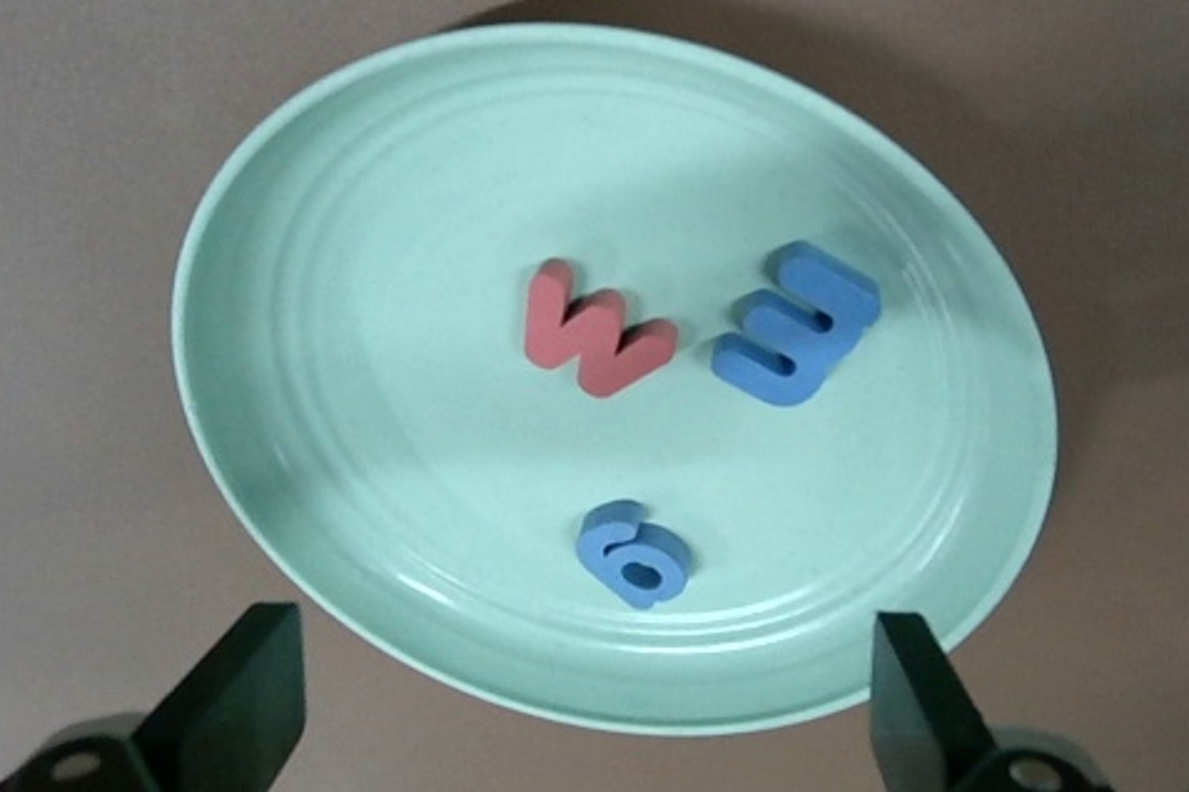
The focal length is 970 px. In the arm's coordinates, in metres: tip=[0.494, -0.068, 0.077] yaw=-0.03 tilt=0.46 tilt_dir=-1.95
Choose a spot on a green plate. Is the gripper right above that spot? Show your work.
Green plate: pixel (420, 471)
Where the gripper would land: (662, 386)
Gap right in the image ≈ -0.067 m
Gap up in the image ≈ -0.036 m
Image right, in the arm's axes = (cos(yaw), sin(yaw)) = (cos(-0.03), sin(-0.03)) = (1.000, -0.030)
Image up, in the arm's axes = (-sin(yaw), cos(yaw)) = (0.030, 1.000)
Move = gap right × image right + gap up × image up = -0.067 × (1.000, -0.030) + (-0.036) × (0.030, 1.000) = (-0.068, -0.034) m
New position = tip + move = (0.494, -0.068) + (-0.068, -0.034) = (0.426, -0.102) m
Length of the move = √((-0.068)² + (-0.034)²) = 0.076 m
Lined up (within 0.02 m)? 0.076 ≥ 0.02, so no
